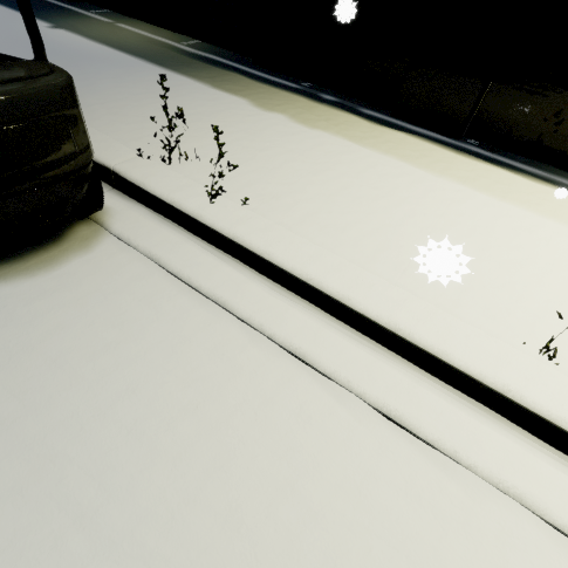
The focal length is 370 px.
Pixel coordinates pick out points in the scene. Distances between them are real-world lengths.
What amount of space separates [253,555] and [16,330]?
1.80 meters

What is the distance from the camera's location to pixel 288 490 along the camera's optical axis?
6.11ft

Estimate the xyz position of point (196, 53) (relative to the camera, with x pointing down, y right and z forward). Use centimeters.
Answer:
(-391, -149, 614)

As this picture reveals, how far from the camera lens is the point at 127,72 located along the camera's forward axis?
4952 millimetres

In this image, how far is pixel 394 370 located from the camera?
94.1 inches

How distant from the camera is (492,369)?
7.39 ft

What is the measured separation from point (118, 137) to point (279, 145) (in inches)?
64.6

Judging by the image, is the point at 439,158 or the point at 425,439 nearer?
the point at 425,439

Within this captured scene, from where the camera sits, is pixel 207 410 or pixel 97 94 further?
pixel 97 94

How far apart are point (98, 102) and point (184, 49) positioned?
9.54 feet

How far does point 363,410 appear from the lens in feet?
7.35

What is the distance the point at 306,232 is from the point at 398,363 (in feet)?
3.85

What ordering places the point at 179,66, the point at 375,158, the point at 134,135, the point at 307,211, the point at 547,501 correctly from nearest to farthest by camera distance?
the point at 547,501, the point at 307,211, the point at 134,135, the point at 375,158, the point at 179,66

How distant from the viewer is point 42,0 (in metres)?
7.27

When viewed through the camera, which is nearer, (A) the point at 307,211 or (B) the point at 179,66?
(A) the point at 307,211

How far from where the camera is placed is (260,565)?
1.63 m

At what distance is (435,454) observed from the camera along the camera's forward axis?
2146mm

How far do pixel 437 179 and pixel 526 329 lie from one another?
2.00 metres

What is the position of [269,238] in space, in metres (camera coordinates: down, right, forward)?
(-0.34, -0.11, 2.74)

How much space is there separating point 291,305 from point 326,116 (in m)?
3.29

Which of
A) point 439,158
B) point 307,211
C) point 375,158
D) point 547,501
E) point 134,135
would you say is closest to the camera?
point 547,501

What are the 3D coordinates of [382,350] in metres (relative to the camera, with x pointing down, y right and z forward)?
(0.43, 0.63, 2.49)

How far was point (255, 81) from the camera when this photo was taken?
5.54 meters
